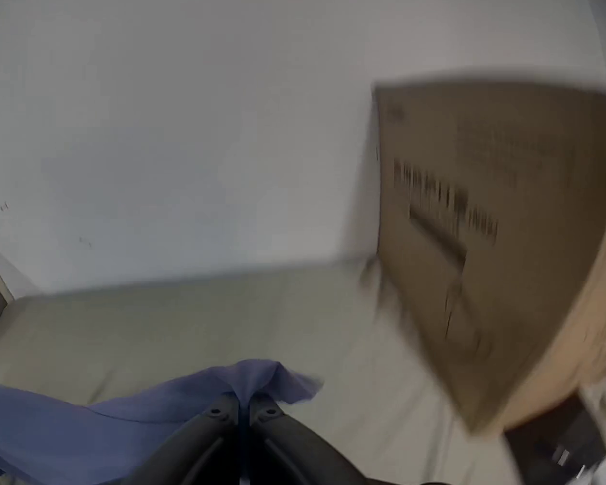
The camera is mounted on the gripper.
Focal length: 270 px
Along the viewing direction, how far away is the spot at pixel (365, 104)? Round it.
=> about 66 centimeters
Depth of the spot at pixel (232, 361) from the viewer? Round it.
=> about 48 centimeters
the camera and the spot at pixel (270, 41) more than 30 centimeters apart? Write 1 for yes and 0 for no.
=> 1
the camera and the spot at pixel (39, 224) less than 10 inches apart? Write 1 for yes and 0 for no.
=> 0
